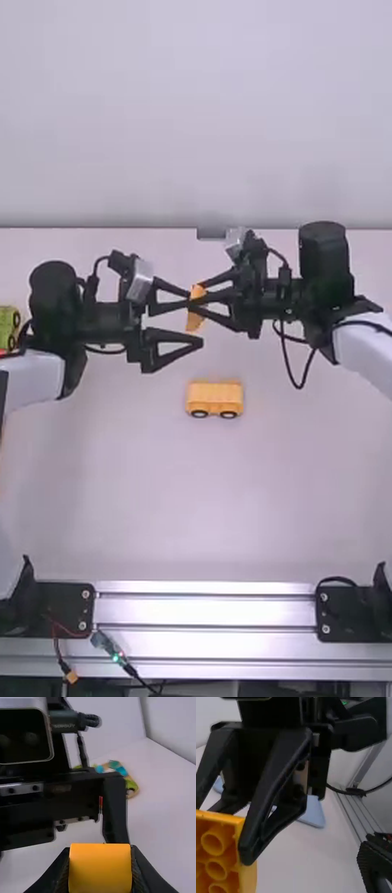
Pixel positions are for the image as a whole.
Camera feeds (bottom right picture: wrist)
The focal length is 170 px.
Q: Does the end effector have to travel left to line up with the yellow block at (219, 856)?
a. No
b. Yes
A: b
